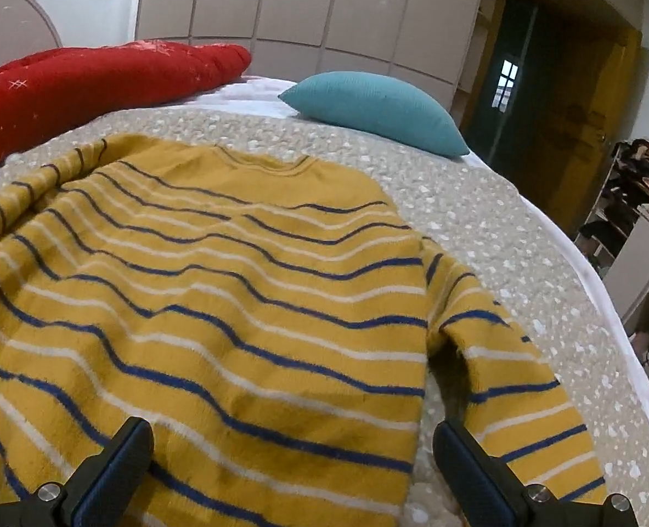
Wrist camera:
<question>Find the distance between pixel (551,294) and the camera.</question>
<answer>about 31.4 centimeters</answer>
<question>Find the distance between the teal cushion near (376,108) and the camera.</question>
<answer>about 66.8 centimeters</answer>
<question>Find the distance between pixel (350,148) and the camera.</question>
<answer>about 54.1 centimeters</answer>
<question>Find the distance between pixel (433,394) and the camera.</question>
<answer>about 17.8 centimeters</answer>
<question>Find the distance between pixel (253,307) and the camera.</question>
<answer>about 19.2 centimeters</answer>
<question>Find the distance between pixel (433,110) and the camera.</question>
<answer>about 69.7 centimeters</answer>
